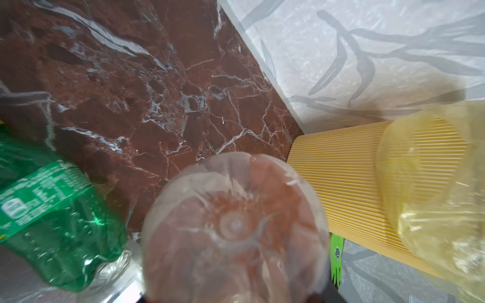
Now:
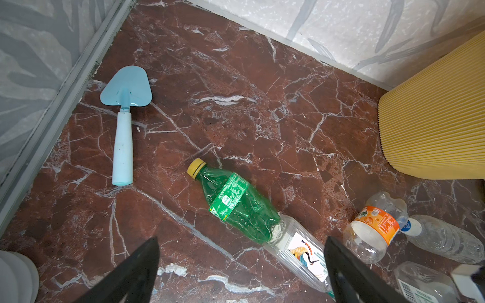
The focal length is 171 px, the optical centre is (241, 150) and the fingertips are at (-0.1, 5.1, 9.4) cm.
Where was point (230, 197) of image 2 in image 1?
[27, 204]
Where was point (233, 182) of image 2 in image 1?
[46, 179]
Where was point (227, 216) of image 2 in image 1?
[5, 236]
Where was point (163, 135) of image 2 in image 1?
out of view
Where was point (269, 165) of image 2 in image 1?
[149, 164]
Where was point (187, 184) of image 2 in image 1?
out of view
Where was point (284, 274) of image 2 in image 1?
out of view
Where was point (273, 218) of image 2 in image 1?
[105, 253]
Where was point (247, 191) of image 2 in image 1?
[72, 201]
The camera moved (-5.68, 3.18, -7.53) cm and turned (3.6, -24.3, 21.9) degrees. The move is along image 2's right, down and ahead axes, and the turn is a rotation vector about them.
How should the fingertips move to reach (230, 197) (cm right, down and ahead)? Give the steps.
Same point in image 1: (27, 204)
Lens distortion: small
Corrected for the turn = (27, 204) rotated by (-3.6, 24.3, -21.9) degrees = (174, 244)
Shift in x = 174 - 230 = -56 px
Pixels from centre = 174 - 241 = -67 px
Depth = (focal length * move right - pixels from centre * move ahead) / shift = (171 * (-5.68) - (-67) * (-7.53)) / (-56) = (-971.28 - 504.51) / (-56) = -1475.79 / (-56) = 26.4 cm
Right of the camera: about -1.7 cm
Down from the camera: about 6.8 cm
From the fingertips = (right, down, depth) - fingertips = (-1.7, 6.8, 26.4) - (-0.1, 5.1, 9.4) = (-1.6, 1.7, 17.0) cm
Between the fingers? no
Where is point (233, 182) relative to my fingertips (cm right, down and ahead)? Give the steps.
Same point in image 1: (46, 179)
Lens distortion: small
Corrected for the turn = (46, 179) rotated by (-3.6, 24.3, -21.9) degrees = (178, 223)
Shift in x = 178 - 233 = -55 px
Pixels from centre = 178 - 241 = -63 px
Depth = (focal length * move right - pixels from centre * move ahead) / shift = (171 * (-5.68) - (-63) * (-7.53)) / (-55) = (-971.28 - 474.39) / (-55) = -1445.67 / (-55) = 26.3 cm
Right of the camera: about -1.3 cm
Down from the camera: about 4.6 cm
From the fingertips = (right, down, depth) - fingertips = (-1.3, 4.6, 26.3) - (-0.1, 5.1, 9.4) = (-1.2, -0.5, 16.9) cm
Between the fingers? no
